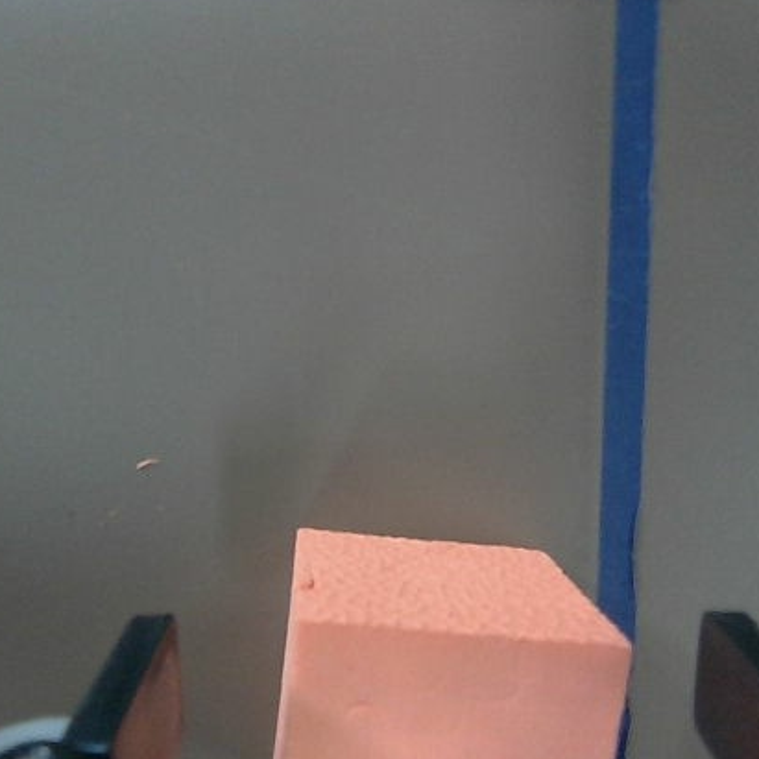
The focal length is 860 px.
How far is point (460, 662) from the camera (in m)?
0.148
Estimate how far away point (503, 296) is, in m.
0.199
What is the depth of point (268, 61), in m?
0.189
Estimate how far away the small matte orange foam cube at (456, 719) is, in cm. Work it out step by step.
Actual size ≈ 5.8 cm
Endpoints: (281, 701), (615, 736)
Size in pixels = √((615 - 281)² + (736 - 701)²) = 336 px
Depth = focal length · actual size / size in pixels = 860 · 5.8 / 336 = 14.8 cm
